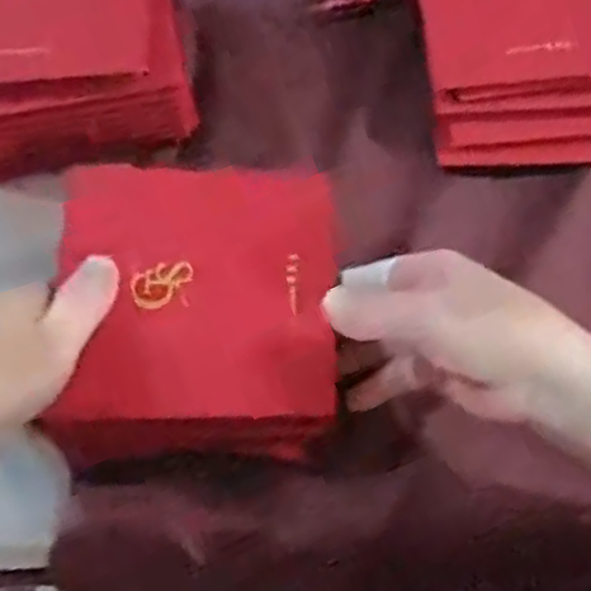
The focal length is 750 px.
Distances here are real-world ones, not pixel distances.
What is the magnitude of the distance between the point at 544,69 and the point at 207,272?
0.26m

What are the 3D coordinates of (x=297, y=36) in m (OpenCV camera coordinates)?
(0.003, -0.169, 0.511)

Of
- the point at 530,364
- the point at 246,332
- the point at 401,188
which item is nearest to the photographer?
the point at 530,364

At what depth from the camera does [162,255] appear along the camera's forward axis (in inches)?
15.85

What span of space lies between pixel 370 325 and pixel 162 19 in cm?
26.9

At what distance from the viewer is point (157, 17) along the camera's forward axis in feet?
1.63

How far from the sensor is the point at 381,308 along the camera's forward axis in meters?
0.34

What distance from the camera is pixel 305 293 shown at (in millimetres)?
394

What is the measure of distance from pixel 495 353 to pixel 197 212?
0.18m

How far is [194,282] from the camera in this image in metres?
0.40

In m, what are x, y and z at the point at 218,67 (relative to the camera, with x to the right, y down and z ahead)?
(-0.049, -0.150, 0.521)

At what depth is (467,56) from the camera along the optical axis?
1.581 feet

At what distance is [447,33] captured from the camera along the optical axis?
1.586ft

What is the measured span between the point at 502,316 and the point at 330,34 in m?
0.27

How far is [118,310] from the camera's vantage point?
0.38 m

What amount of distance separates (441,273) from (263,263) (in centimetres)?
10.3

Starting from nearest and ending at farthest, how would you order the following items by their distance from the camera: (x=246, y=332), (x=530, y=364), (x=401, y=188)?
1. (x=530, y=364)
2. (x=246, y=332)
3. (x=401, y=188)

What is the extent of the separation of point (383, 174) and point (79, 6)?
8.22 inches

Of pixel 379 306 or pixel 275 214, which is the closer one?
pixel 379 306

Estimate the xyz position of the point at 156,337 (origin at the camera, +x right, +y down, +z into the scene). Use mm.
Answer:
(-67, 22, 380)

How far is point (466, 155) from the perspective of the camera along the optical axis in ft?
1.55

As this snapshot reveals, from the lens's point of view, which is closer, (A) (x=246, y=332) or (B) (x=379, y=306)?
(B) (x=379, y=306)

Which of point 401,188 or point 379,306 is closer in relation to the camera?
point 379,306
